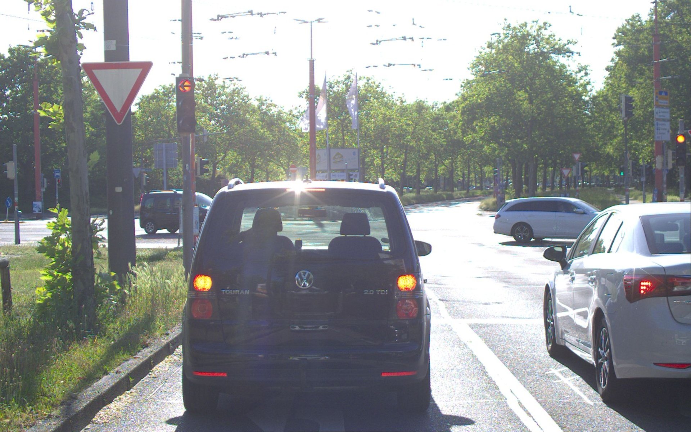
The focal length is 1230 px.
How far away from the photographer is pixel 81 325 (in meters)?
11.8

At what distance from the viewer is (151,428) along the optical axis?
26.5 ft

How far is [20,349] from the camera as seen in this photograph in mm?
9624

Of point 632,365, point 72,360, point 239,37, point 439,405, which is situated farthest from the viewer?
point 239,37

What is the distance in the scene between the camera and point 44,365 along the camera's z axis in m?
9.43

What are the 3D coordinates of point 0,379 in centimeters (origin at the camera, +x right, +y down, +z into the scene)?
(-241, 117, 868)

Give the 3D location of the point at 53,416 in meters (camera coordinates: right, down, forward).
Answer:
(-1.83, 1.29, 7.81)

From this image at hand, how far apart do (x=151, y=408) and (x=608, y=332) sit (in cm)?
348

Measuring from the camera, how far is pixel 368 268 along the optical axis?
7970 millimetres

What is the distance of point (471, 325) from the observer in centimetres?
1464

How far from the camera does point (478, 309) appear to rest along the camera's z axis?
54.5 ft

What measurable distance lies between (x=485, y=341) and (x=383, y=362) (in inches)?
203

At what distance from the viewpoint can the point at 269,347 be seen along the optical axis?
7.98 m

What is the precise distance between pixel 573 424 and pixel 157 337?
5048 millimetres

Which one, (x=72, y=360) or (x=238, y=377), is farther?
(x=72, y=360)

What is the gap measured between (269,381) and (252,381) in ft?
0.40

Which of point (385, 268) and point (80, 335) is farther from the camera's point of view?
point (80, 335)

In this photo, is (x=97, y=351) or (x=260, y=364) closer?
(x=260, y=364)

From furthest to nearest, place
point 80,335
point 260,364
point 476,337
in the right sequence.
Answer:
1. point 476,337
2. point 80,335
3. point 260,364

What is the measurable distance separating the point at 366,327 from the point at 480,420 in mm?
1114

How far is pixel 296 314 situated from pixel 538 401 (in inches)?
86.6

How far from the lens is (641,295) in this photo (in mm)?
8381

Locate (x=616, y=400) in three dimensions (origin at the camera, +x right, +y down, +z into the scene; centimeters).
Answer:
(196, 134, 887)
